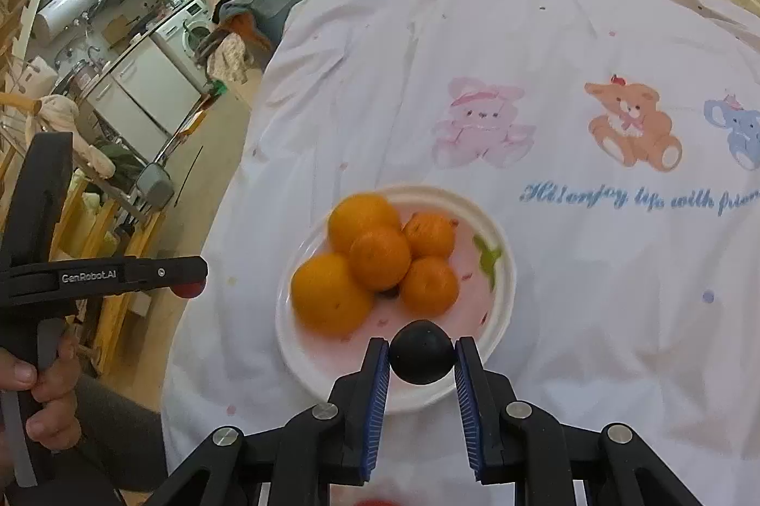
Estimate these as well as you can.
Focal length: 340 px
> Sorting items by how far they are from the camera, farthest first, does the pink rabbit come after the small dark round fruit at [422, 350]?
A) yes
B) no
B) no
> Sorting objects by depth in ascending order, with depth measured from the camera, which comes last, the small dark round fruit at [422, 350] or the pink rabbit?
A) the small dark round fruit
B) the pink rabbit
B) the pink rabbit
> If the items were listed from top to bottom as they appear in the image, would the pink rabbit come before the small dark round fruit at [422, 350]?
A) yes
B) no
A) yes
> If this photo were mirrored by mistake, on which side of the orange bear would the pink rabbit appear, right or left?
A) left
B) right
B) right
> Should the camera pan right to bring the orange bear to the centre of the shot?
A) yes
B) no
A) yes
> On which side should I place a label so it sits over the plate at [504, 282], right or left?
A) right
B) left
A) right
